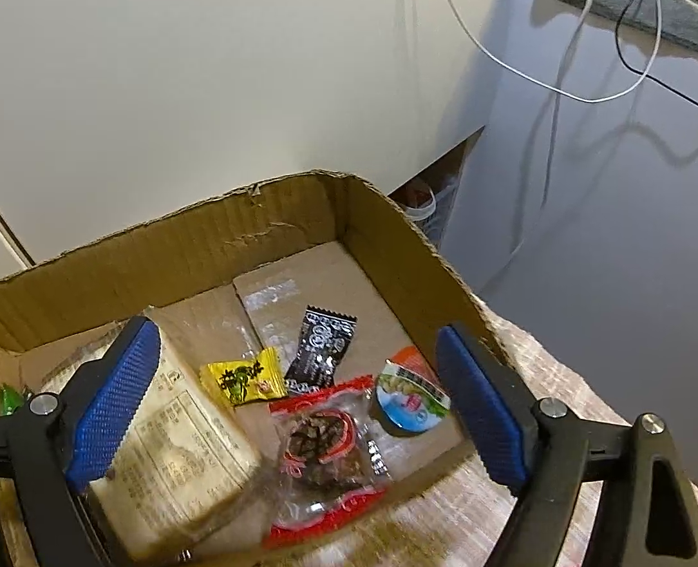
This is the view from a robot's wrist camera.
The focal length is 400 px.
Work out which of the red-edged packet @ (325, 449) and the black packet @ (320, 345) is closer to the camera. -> red-edged packet
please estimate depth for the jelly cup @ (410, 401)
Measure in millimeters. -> 188
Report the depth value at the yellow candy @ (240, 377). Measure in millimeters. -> 202
